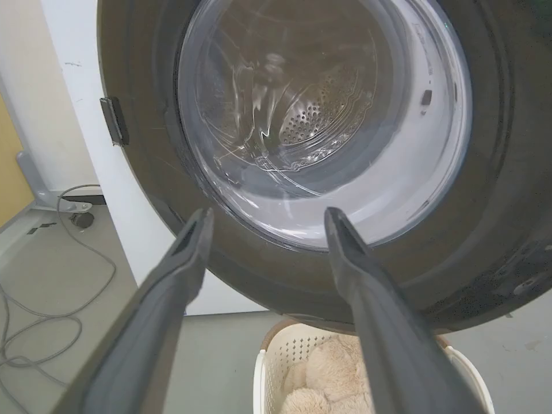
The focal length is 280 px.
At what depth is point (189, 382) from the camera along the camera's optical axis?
1.773ft

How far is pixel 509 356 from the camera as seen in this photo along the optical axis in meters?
0.572

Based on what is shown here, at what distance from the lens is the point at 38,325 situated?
64.4 centimetres

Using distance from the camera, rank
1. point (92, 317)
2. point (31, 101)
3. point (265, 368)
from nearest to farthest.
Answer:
point (265, 368)
point (92, 317)
point (31, 101)

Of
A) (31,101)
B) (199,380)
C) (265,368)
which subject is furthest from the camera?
(31,101)

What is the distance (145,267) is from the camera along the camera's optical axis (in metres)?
0.538

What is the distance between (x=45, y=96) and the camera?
0.836 metres

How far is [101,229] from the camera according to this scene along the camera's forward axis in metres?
0.943

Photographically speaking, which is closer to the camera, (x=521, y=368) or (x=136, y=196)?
(x=136, y=196)

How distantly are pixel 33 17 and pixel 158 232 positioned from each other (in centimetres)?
76.6

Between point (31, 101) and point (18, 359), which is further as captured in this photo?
point (31, 101)

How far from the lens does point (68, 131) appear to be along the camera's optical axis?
2.972ft

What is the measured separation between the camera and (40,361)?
571mm

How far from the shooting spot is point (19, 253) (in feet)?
2.793

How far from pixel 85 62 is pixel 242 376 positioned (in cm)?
57.6

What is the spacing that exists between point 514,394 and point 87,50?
0.888 meters

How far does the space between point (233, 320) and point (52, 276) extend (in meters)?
0.550

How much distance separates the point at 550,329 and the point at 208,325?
776 millimetres

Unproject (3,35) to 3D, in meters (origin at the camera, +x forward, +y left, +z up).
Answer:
(0.733, 0.772, 0.485)

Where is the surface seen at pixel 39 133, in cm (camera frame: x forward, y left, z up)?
(89.6, 78.3, 24.4)

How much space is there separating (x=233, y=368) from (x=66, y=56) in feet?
1.907

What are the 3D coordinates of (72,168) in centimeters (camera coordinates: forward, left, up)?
(97.6, 72.5, 13.7)

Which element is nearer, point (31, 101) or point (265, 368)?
point (265, 368)
